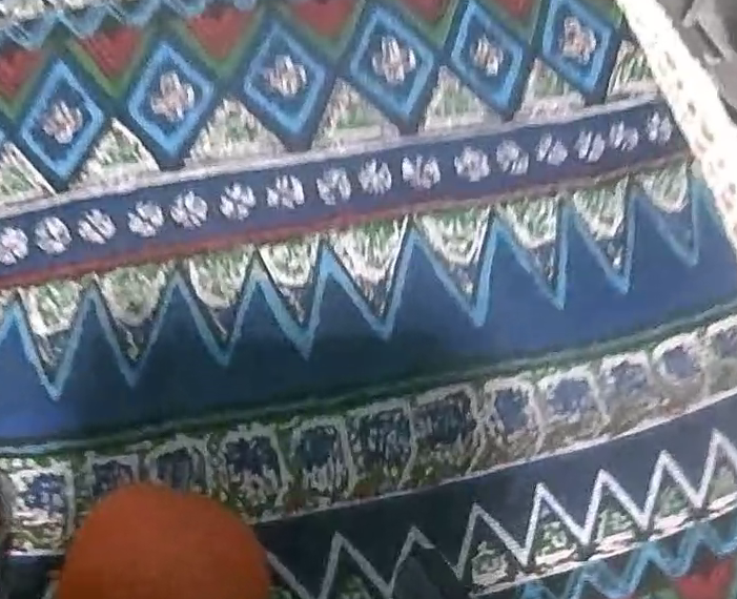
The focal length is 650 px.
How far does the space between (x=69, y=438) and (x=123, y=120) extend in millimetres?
103

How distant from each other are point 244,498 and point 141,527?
0.142 feet

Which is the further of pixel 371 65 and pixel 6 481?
pixel 371 65

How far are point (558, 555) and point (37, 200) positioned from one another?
7.16 inches

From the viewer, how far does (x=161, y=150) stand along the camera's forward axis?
19.2 cm

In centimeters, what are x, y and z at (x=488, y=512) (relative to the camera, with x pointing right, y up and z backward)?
(3.2, -5.2, -15.8)

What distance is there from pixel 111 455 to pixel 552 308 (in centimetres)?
12.9

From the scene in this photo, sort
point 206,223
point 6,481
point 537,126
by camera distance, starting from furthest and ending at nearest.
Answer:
1. point 537,126
2. point 206,223
3. point 6,481

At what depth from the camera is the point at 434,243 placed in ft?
0.626

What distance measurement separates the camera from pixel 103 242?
7.06 inches

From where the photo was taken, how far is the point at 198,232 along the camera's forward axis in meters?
0.184

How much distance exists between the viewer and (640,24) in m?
0.220

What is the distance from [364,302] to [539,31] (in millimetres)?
125

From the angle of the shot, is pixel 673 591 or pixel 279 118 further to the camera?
pixel 279 118

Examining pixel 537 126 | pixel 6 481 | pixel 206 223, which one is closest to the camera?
pixel 6 481

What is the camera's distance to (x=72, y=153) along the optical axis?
18.7 centimetres

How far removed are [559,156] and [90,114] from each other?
0.497ft

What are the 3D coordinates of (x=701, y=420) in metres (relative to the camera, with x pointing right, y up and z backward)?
(0.097, -0.029, -0.165)

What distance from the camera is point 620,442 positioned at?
0.164 m

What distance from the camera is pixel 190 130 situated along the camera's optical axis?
0.195 m

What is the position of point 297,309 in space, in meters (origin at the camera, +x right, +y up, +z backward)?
(-0.020, -0.003, -0.179)

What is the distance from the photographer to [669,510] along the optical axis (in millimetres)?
157

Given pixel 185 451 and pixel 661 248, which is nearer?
pixel 185 451
